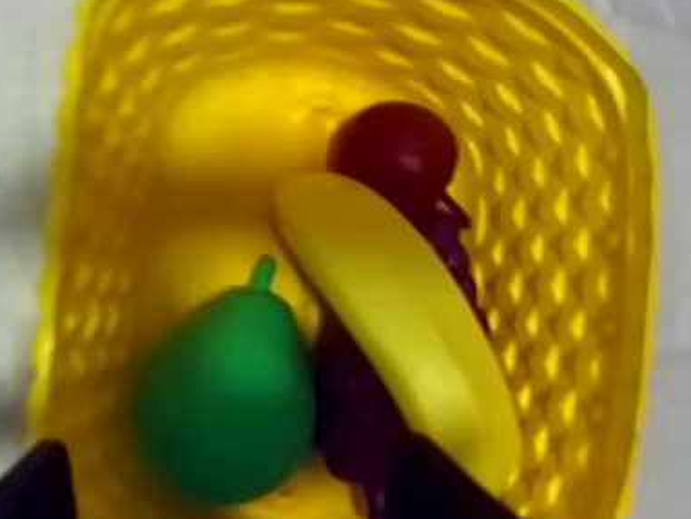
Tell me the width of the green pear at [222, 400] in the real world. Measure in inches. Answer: 2.4
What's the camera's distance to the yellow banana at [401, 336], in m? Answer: 0.203
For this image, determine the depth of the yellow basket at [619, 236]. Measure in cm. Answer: 20.9
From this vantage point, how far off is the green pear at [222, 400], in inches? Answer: 8.2
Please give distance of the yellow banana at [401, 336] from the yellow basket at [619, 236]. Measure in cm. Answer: 8.3
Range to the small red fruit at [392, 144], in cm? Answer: 24.0
